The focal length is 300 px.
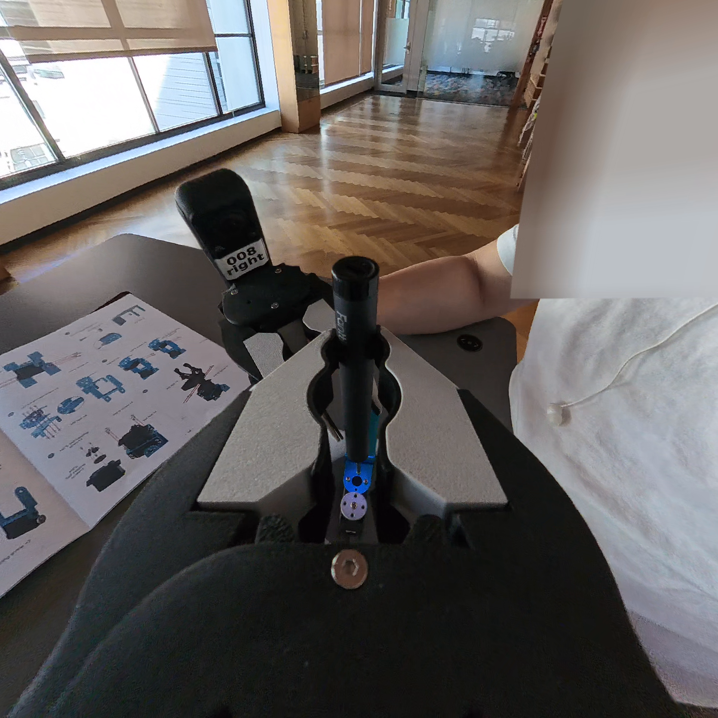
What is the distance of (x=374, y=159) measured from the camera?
4463mm

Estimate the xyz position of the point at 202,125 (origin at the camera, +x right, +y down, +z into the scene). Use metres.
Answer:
(-2.158, -3.233, 4.164)

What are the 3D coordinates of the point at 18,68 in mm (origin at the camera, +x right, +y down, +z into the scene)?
(-2754, -2349, 2434)

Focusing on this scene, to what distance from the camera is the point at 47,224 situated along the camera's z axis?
263.2cm

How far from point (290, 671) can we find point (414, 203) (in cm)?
386.3

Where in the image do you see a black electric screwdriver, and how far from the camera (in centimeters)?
[355, 373], 13.4 centimeters

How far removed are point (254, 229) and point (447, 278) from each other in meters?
0.259

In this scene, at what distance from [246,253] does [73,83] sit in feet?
14.329

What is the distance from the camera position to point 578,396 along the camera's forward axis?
282mm

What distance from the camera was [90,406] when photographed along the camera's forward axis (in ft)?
1.106

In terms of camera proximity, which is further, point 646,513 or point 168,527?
point 646,513

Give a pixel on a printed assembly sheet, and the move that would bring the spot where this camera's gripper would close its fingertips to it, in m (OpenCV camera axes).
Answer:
(97, 408), offset (-0.291, 0.069, 0.183)

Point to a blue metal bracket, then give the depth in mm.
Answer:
[356, 475], 234 mm

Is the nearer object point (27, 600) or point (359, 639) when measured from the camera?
point (359, 639)

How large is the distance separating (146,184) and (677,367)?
473.2 centimetres

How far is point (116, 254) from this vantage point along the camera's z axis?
0.553 meters

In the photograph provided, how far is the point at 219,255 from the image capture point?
220 millimetres

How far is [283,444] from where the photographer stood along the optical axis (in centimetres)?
7.7

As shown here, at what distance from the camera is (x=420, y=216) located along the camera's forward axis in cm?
318.1

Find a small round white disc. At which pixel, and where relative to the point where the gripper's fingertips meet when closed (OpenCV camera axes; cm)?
[354, 505], offset (-0.3, 12.5, 7.6)
